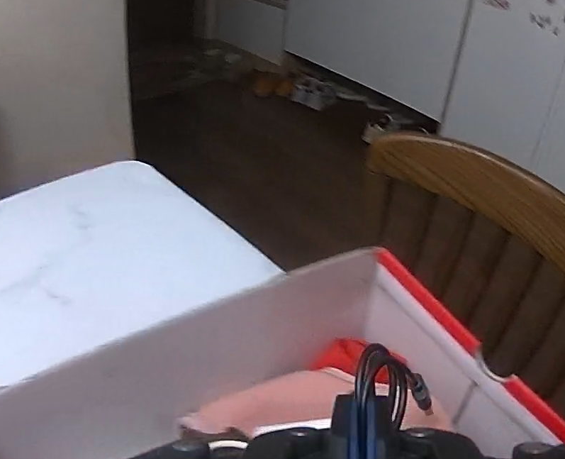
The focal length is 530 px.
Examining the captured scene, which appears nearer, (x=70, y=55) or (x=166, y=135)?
(x=70, y=55)

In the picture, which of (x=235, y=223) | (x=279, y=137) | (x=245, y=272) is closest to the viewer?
(x=245, y=272)

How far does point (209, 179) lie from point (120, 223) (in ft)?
4.88

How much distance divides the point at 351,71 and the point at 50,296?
2.13m

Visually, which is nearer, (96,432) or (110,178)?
(96,432)

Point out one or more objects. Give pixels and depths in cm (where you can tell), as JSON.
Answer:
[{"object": "coiled black cable", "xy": [377, 389]}, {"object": "desk", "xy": [22, 254], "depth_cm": 48.1}]

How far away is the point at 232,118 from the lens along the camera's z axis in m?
2.41

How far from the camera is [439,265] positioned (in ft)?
2.39

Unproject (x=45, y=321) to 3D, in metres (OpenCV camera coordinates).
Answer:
(-0.206, 0.073, 0.418)

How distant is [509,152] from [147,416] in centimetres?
184.9

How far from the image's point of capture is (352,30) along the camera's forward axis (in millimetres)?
2247

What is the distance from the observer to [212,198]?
1.88 metres

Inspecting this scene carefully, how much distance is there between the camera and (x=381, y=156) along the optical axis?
688 millimetres

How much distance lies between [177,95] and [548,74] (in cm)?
175.6

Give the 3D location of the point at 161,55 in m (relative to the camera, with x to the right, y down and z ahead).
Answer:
(-0.734, -1.020, 2.942)

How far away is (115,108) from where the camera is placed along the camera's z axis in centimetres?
136.0

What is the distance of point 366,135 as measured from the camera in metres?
2.25

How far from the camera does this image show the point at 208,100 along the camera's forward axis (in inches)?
100.81
